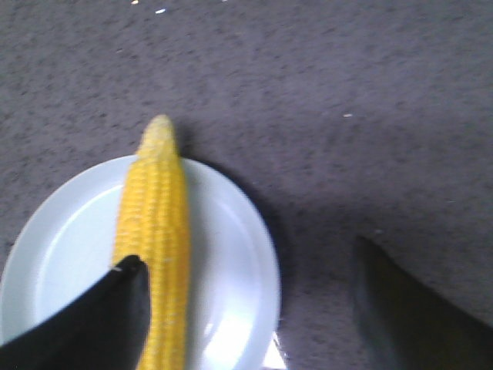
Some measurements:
If the camera pans right, does the corn leave the frame earlier or later than whatever is at the centre right now?

earlier

One statement says the corn is right of the image centre; another says it is left. Which should be rejected, the first or the second?

the first

